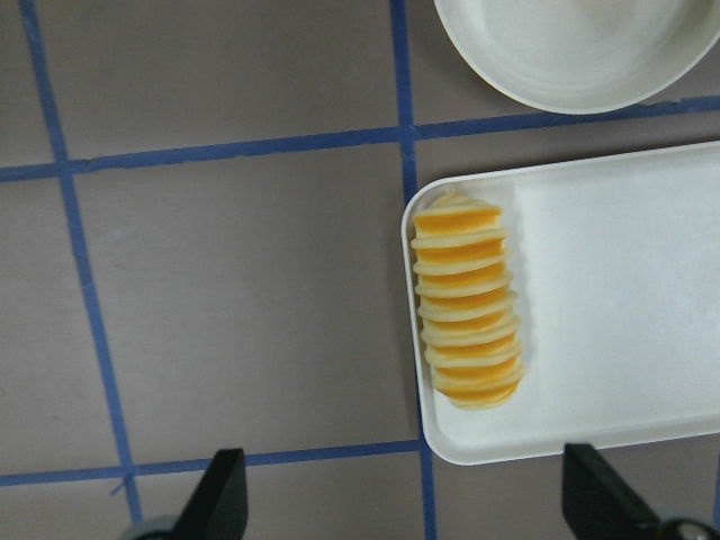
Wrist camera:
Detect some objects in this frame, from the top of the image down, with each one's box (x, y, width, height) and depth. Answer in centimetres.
1. white bowl: [435, 0, 285, 114], 34.0 cm
2. white rectangular tray: [402, 143, 318, 322], 37.5 cm
3. yellow ridged toy food: [411, 192, 113, 218], 34.6 cm

